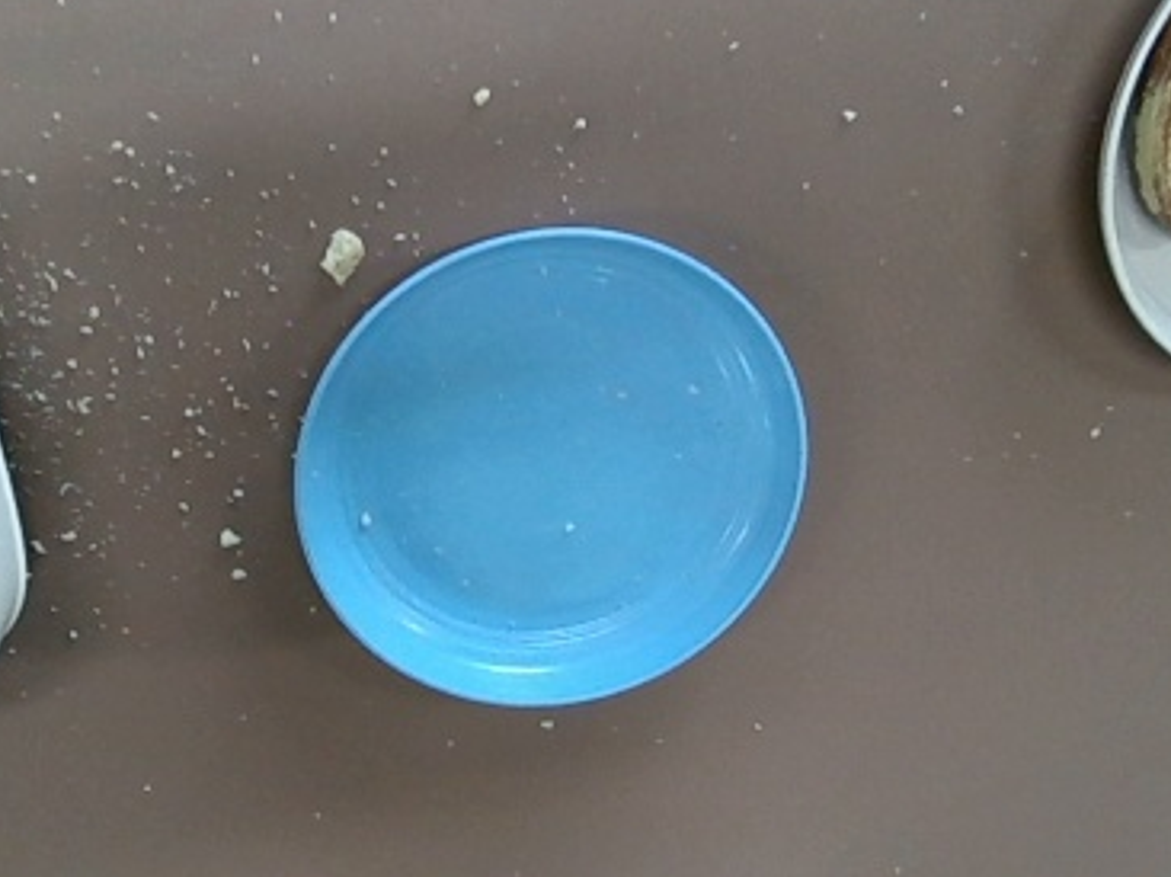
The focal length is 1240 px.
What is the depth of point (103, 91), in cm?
42.1
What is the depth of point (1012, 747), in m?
0.582
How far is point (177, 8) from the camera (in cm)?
41.4
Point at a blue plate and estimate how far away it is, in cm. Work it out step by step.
Location: (555, 440)
Endpoints: (299, 467), (804, 467)
Span in the image = 804 - 299 = 505 px
Physical span ≈ 19.5 cm
Distance from the camera = focal length * physical span / span in the image = 1240 * 19.5 / 505 = 47.9 cm
